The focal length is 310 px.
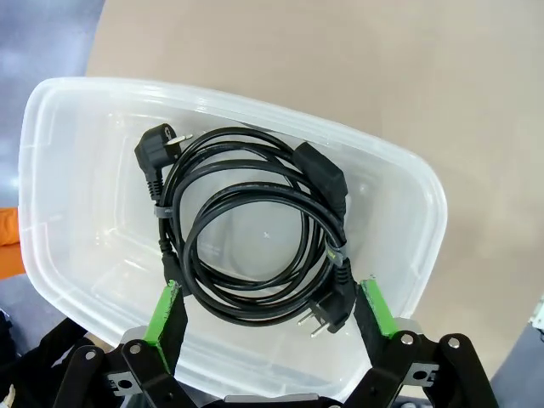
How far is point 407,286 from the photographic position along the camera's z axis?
167 millimetres

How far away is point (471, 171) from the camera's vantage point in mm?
244

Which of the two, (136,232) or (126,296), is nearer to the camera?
(126,296)

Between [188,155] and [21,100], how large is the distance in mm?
2028

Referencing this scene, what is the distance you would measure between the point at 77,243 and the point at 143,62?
0.693 ft

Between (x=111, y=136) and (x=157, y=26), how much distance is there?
129mm

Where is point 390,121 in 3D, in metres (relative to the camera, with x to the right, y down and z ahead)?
(0.106, -0.079, 0.251)

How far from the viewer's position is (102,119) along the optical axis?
0.280 meters

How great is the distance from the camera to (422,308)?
0.928 ft

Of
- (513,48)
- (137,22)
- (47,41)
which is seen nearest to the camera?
(513,48)

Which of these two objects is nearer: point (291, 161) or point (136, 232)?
point (291, 161)

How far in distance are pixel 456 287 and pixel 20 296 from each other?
2801 millimetres

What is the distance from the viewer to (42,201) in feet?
0.790

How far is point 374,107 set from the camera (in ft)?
0.826

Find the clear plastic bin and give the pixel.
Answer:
(68, 229)

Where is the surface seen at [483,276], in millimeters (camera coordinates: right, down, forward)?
(221, 68, 262)

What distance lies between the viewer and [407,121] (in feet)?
0.814

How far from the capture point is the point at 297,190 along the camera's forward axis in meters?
0.223
